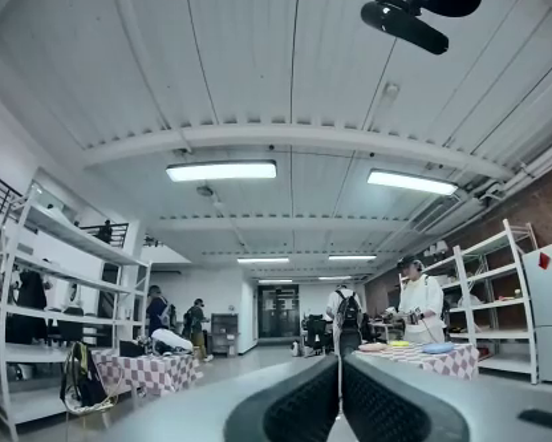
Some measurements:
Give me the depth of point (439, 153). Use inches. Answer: Looks like 74 inches.
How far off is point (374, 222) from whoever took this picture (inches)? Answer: 140 inches.
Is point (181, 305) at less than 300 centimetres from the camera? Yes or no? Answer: No
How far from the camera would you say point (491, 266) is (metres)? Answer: It's about 1.78 metres away.
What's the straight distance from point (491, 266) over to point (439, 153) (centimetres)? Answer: 191 centimetres
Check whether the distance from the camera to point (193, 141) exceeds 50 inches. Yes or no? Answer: Yes
